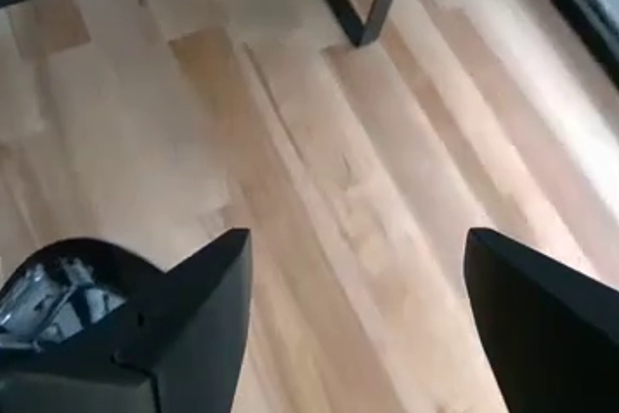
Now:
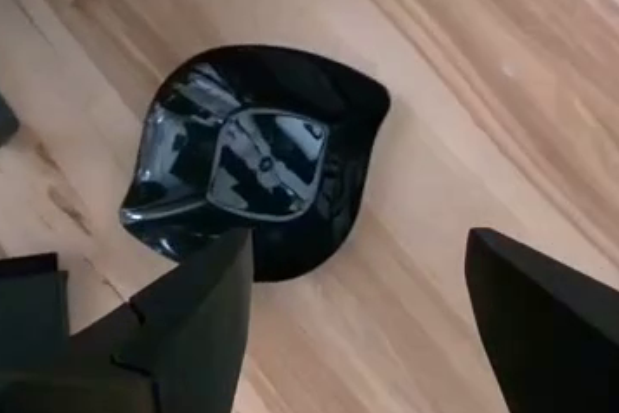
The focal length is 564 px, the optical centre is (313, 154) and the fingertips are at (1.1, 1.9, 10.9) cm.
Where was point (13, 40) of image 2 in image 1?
out of view
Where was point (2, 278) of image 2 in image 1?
out of view
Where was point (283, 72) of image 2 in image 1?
[129, 274]
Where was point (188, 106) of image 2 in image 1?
[63, 278]
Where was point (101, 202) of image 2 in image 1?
out of view
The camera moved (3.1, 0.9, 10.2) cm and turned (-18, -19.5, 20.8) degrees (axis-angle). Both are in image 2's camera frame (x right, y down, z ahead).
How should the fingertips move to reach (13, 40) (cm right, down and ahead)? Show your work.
Match in image 1: out of view, so can't triangulate
Estimated depth ~ 26.8 cm
Right of the camera = (x - centre x) * depth / focal length = (13 - 313) * 26.8 / 564 = -14.3 cm
Down from the camera = (y - centre y) * depth / focal length = (40 - 154) * 26.8 / 564 = -5.4 cm
Offset = (right, down, depth) - fingertips = (-14.3, -5.4, 26.8) - (1.1, 1.9, 10.9) = (-15.4, -7.3, 15.9) cm
Between the fingers? no
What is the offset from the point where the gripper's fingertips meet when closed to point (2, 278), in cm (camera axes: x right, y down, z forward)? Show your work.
Match in image 1: out of view, so can't triangulate
Estimated depth ~ 25.2 cm
Right of the camera = (x - centre x) * depth / focal length = (2 - 313) * 25.2 / 564 = -13.9 cm
Down from the camera = (y - centre y) * depth / focal length = (278 - 154) * 25.2 / 564 = 5.5 cm
Offset = (right, down, depth) - fingertips = (-13.9, 5.5, 25.2) - (1.1, 1.9, 10.9) = (-15.0, 3.6, 14.3) cm
Between the fingers? no
